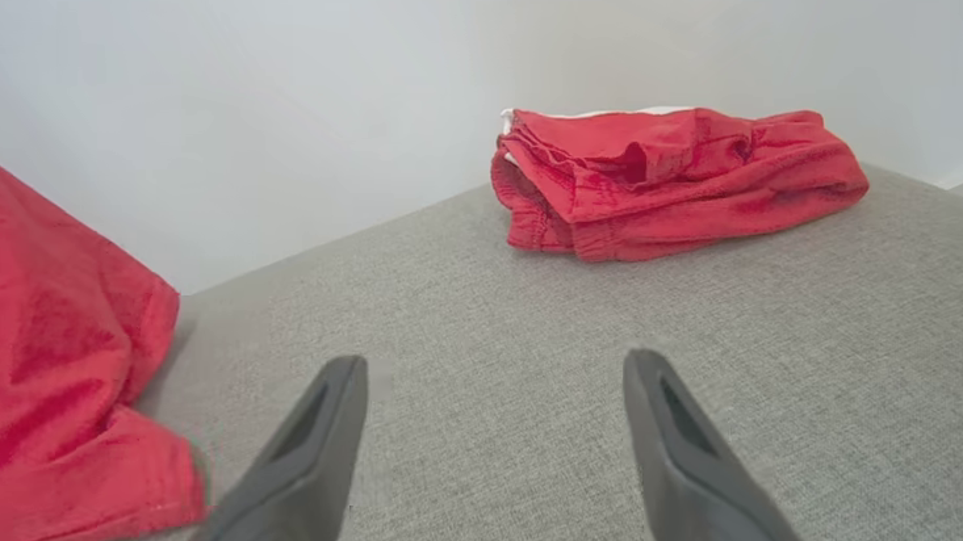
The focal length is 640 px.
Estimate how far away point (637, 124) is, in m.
0.373
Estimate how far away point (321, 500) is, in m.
0.084
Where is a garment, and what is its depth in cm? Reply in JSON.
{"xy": [626, 185], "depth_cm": 29.4}
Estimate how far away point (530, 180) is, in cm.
33.5
